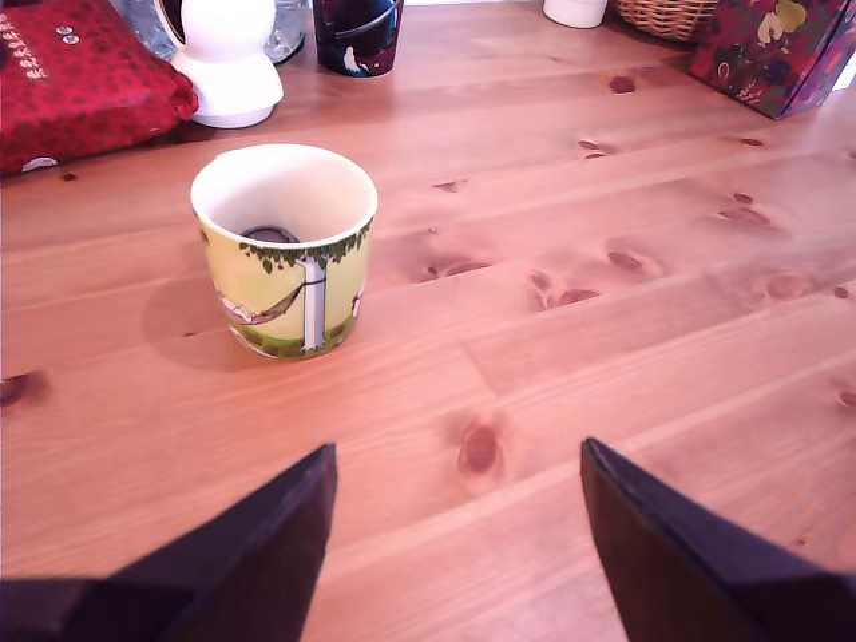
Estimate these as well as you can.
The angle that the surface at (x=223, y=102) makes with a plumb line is 20°.
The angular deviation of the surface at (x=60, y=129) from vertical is 10°.
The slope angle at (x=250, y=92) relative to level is 66°.
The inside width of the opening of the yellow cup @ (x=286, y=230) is 7.7 centimeters.
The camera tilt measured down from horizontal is 45°.
